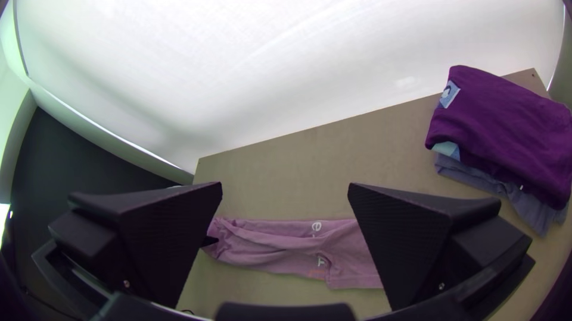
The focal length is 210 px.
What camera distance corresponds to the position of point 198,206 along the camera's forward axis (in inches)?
3.11

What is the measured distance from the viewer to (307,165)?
0.477m

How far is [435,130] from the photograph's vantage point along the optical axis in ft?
0.846

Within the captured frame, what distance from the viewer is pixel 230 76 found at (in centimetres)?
44.7

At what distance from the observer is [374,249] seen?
2.99 inches

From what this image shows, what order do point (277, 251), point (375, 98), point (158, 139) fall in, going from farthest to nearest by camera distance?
point (158, 139), point (375, 98), point (277, 251)

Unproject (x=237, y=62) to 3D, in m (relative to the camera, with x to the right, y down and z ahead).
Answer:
(-0.105, -0.158, 0.410)

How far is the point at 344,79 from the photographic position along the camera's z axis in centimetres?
41.8

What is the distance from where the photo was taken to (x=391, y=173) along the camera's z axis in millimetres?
339

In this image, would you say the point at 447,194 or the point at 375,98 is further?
the point at 375,98

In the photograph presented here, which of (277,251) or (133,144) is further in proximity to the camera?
(133,144)

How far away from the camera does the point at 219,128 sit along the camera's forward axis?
662mm

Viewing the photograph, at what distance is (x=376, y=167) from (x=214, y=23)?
412 mm

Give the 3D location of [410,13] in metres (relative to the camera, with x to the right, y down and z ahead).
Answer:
(0.210, -0.209, 0.252)

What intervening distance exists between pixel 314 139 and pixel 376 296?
1.234 ft

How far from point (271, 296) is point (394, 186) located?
0.360 meters

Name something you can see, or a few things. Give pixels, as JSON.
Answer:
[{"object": "purple garment", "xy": [506, 125]}]

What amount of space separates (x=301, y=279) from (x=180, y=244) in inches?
15.28
